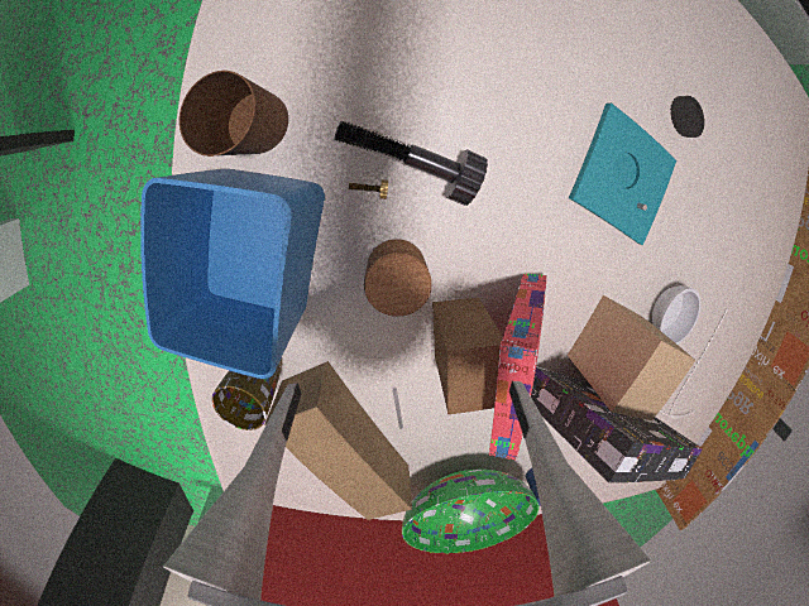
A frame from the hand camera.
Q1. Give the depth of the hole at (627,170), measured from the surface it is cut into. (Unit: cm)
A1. 0.5 cm

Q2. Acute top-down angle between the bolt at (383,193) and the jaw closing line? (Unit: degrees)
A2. 8 deg

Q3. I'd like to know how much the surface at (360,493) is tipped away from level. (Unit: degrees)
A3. 0 deg

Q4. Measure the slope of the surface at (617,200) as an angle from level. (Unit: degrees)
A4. 0 deg

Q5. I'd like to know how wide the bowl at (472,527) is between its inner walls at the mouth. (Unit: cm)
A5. 16.8 cm

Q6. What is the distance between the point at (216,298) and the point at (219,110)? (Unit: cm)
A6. 15.7 cm

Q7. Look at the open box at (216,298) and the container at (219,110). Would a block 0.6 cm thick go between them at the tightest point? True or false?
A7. true

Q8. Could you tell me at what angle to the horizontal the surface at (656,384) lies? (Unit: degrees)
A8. 0 deg

